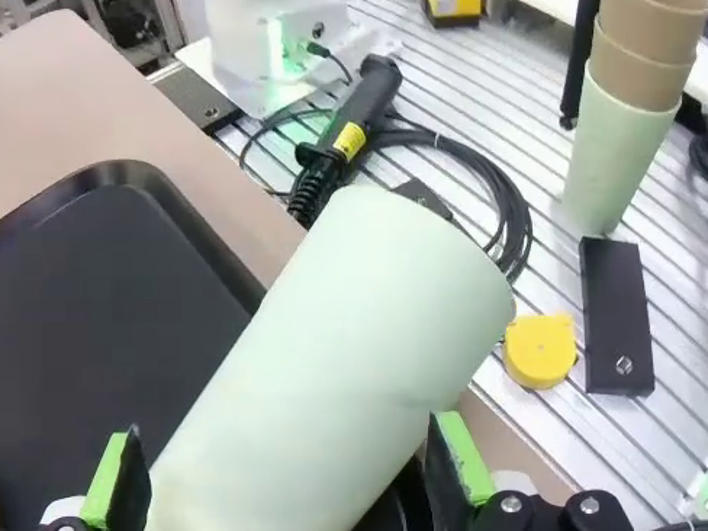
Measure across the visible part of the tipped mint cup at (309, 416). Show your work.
Actual span ≈ 7.0 cm
Opposite edges: (225, 359), (395, 475)
Span in the image = √((395 - 225)² + (475 - 359)²) = 206 px
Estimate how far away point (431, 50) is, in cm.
65.6
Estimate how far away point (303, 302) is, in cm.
16.5
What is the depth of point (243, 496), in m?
0.151
